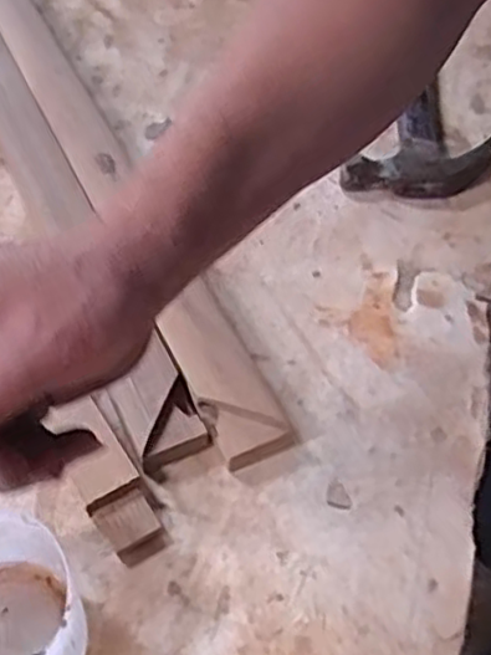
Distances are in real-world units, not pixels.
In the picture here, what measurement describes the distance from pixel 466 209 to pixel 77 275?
0.472 m

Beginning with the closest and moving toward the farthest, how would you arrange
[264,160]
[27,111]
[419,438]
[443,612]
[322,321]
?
1. [264,160]
2. [443,612]
3. [419,438]
4. [322,321]
5. [27,111]

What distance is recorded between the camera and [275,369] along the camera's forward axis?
586mm

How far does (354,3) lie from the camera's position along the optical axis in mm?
346

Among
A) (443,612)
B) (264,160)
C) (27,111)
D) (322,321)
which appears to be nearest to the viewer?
(264,160)

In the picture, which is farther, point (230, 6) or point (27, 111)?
point (230, 6)

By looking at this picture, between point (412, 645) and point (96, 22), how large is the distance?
675 millimetres

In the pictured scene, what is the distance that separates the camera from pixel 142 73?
787 millimetres

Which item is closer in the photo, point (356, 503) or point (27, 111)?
point (356, 503)

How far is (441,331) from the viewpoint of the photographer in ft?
1.998

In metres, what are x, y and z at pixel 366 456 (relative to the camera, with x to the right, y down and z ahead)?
(0.078, 0.084, 0.547)

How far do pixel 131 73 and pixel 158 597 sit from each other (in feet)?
1.695

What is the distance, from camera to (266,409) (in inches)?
21.35

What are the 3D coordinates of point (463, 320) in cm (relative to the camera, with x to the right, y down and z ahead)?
(16.0, -0.7, 61.7)

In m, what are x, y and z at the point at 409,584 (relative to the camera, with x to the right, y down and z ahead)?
(0.095, 0.150, 0.496)

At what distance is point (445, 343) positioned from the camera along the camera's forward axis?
60.3 cm

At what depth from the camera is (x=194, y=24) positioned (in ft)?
2.747

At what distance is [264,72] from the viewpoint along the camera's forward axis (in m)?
0.339

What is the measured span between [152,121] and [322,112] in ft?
1.374

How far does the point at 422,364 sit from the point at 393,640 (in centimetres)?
19.3

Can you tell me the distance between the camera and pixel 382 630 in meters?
0.481

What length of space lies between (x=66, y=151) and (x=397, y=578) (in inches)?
16.75

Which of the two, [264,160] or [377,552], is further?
[377,552]
